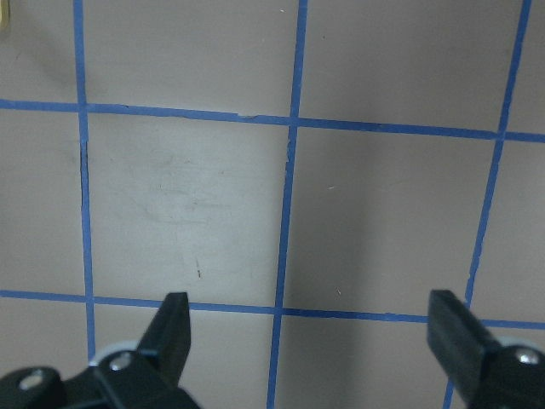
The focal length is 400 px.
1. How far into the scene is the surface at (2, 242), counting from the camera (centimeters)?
Around 49 centimeters
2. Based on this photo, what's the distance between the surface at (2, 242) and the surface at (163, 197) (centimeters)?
Around 21 centimeters
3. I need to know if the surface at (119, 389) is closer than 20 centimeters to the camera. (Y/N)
Y
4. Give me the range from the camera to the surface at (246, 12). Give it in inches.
Around 17 inches
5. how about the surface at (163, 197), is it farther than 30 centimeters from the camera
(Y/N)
Y
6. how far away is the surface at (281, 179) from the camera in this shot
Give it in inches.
Around 19 inches
